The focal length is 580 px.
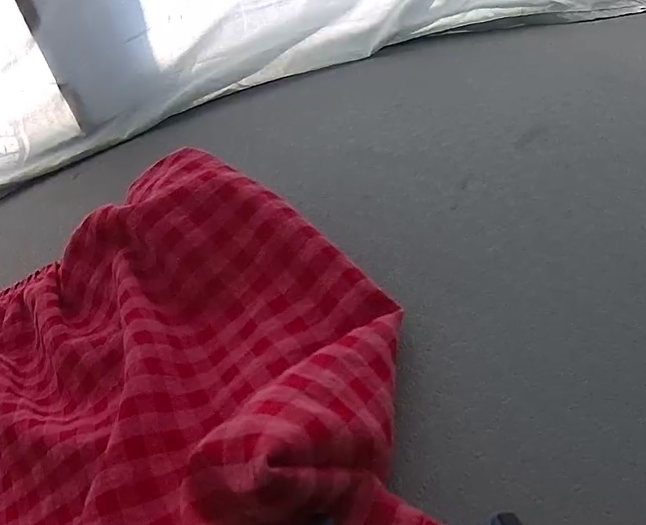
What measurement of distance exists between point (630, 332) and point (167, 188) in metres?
0.20

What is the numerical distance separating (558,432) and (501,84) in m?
0.24

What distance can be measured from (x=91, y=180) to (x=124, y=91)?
82 mm

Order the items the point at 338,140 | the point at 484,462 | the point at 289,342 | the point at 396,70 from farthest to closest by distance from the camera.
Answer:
the point at 396,70
the point at 338,140
the point at 289,342
the point at 484,462

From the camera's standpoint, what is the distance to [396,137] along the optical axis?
316 millimetres

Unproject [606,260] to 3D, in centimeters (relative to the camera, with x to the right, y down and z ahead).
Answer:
(10.8, -0.4, 20.6)

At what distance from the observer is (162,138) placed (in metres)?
0.42

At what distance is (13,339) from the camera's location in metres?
0.27

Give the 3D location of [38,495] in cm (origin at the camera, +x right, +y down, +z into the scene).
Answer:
(-11.4, 8.3, 19.4)

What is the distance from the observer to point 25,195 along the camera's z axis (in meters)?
0.45

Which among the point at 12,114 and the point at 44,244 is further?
the point at 12,114

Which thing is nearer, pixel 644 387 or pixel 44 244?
pixel 644 387

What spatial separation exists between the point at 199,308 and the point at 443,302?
96 millimetres

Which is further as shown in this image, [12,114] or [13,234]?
[12,114]

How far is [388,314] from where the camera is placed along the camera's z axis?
0.628 feet

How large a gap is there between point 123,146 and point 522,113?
299 millimetres

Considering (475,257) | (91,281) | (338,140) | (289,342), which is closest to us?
(289,342)

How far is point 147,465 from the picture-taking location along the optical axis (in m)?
0.17

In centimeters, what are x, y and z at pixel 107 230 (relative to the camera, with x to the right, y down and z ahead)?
(-9.9, -1.8, 25.6)

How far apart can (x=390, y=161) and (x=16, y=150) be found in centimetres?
36.7

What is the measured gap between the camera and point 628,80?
308mm

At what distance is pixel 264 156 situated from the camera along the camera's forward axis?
345mm

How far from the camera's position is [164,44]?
43.0 centimetres
